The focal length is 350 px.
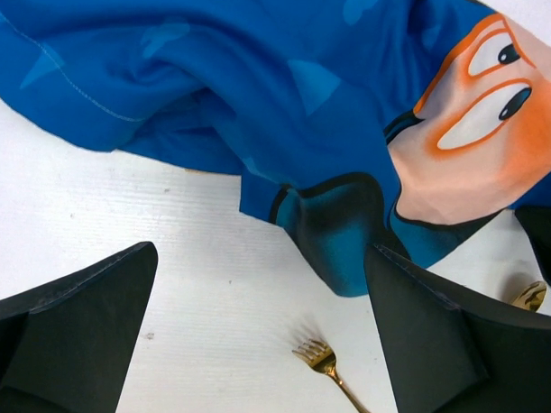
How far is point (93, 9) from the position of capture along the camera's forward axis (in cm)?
19.9

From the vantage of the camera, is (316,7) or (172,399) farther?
(172,399)

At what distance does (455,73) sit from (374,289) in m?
0.18

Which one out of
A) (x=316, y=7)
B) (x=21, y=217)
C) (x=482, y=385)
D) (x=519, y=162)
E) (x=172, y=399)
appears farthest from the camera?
(x=172, y=399)

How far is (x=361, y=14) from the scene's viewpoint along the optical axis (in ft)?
0.72

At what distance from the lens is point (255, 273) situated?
0.30 meters

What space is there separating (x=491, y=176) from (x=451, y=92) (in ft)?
0.28

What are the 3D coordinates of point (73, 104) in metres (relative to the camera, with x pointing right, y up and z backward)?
(-0.123, 0.063, -0.213)

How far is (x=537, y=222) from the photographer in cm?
29.0

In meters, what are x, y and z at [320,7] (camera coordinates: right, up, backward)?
(0.027, 0.120, -0.213)

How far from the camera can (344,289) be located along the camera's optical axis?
235 mm

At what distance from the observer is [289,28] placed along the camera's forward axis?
20.9 cm

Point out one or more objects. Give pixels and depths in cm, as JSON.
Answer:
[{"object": "crumpled blue cartoon-print cloth placemat", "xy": [259, 96], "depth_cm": 18.6}, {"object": "slim gold metal fork", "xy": [326, 362], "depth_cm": 32.3}]

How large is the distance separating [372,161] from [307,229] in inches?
2.25

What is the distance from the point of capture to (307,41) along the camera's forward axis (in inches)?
8.49

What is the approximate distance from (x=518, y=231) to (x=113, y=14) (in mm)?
365

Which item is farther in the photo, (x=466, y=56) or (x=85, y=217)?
(x=85, y=217)

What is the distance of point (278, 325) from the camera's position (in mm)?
313
